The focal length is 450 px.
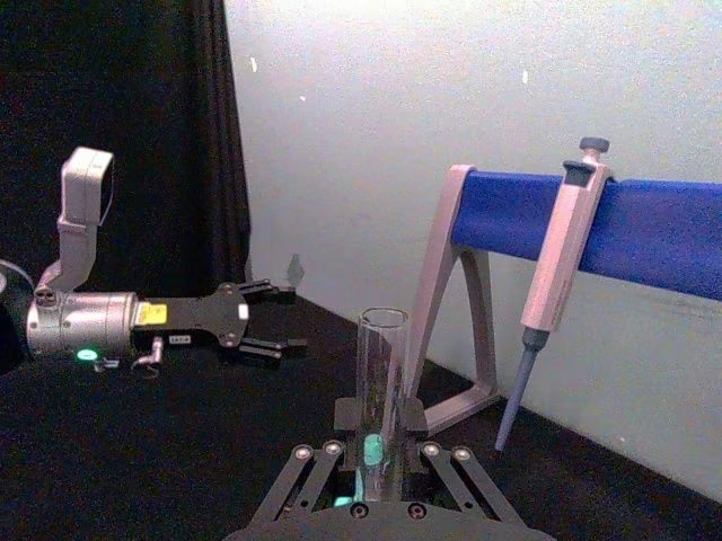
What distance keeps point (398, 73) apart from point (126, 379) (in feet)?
1.758

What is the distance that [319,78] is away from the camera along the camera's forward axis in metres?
0.737

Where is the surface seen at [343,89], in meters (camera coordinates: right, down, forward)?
(-0.023, -0.284, 0.693)

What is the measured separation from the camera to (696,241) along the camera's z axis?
26.5 centimetres

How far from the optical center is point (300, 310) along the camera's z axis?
0.819 m

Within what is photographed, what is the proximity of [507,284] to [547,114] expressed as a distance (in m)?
0.188

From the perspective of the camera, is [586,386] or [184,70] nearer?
[586,386]

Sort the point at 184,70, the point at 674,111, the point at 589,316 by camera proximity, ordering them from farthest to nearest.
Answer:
the point at 184,70 → the point at 589,316 → the point at 674,111

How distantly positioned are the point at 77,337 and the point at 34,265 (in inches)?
24.38

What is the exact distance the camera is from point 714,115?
1.120 ft

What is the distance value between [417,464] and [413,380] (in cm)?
28.8

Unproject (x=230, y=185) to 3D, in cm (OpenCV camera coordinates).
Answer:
(-28.7, -19.2, 99.7)

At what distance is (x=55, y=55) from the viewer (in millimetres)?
796

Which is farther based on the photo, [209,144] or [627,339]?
[209,144]

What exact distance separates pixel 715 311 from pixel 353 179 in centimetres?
49.5

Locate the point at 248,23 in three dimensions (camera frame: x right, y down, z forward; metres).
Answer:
(-0.221, -0.500, 0.888)

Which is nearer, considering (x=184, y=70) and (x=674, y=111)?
(x=674, y=111)

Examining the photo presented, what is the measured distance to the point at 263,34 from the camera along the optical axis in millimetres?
854

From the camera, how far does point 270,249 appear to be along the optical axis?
0.982m

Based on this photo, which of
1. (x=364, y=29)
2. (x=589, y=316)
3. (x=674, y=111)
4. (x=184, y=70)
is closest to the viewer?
(x=674, y=111)

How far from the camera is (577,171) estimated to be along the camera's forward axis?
0.958 ft

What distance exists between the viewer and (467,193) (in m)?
0.402

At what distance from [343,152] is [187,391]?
427 millimetres
